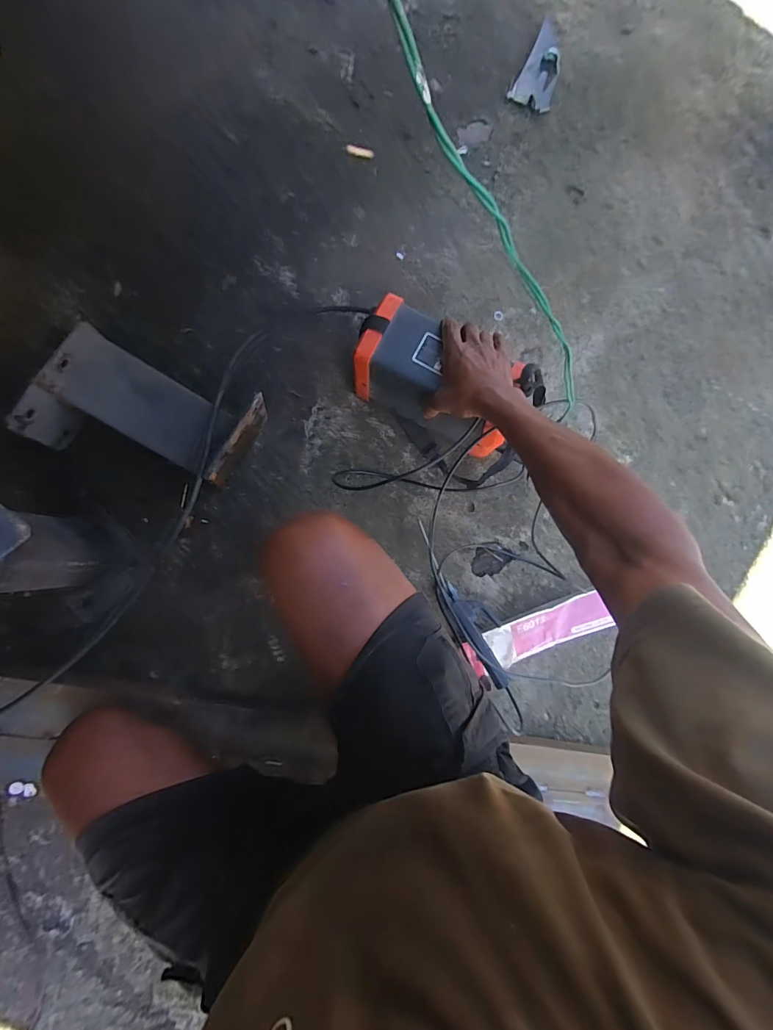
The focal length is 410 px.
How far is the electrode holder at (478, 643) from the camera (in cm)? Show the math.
Edges: (444, 583), (508, 678)
Actual size ≈ 19.3 cm
Apparent size = sqrt((508 - 444)^2 + (678 - 583)^2) = 115 px
Distance from the camera = focal length * actual size / apparent size = 410 * 19.3 / 115 = 68.8 cm
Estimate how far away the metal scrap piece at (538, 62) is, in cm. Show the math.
Edges: (552, 23), (511, 102)
Actual size ≈ 16.8 cm
Apparent size = sqrt((552 - 511)^2 + (102 - 23)^2) = 89 px
Distance from the camera = focal length * actual size / apparent size = 410 * 16.8 / 89 = 77.4 cm
